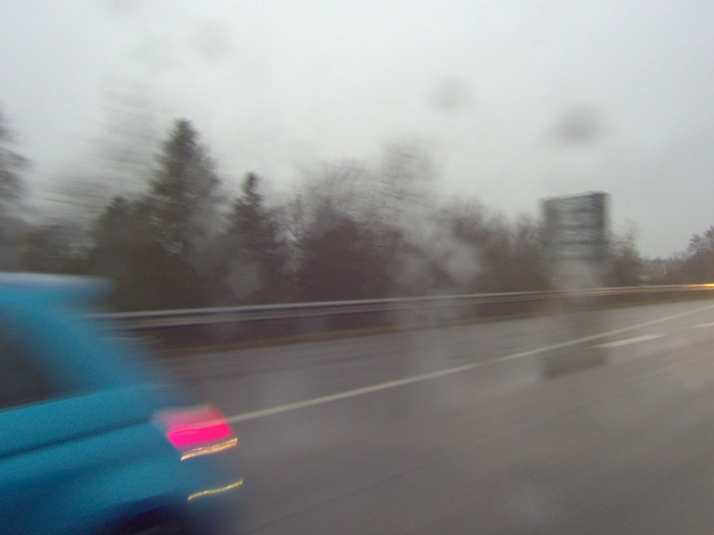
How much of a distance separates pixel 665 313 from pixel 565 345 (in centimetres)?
972

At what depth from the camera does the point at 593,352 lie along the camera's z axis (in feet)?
31.0

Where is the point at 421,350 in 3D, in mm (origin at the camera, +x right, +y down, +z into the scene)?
(1152, 1428, 9536)

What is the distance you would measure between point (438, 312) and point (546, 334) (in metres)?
7.13

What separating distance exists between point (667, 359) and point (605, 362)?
42.6 inches

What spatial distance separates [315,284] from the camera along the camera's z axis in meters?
16.8

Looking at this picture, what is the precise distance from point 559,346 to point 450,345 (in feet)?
6.56

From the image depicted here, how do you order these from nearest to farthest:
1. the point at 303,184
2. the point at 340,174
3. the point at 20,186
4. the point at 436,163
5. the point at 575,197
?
the point at 436,163 < the point at 575,197 < the point at 303,184 < the point at 340,174 < the point at 20,186

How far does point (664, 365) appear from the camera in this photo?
27.5ft

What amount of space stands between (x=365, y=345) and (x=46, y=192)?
8.04 meters

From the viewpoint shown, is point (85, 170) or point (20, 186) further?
point (20, 186)

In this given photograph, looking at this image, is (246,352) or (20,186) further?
(20,186)

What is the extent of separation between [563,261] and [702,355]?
15311mm

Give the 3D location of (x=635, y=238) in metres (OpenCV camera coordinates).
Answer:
(16.50, -1.65, 32.12)

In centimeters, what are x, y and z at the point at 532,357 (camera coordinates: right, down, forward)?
(290, 144, 889)

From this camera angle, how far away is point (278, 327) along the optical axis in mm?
15270

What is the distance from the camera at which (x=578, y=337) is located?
1160 centimetres

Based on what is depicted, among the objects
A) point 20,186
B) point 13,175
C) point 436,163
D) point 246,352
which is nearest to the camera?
point 246,352

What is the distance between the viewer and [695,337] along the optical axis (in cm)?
1158

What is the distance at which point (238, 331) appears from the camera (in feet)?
51.6

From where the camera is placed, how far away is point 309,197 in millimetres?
31430

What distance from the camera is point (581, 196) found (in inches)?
922

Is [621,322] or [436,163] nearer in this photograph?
[621,322]
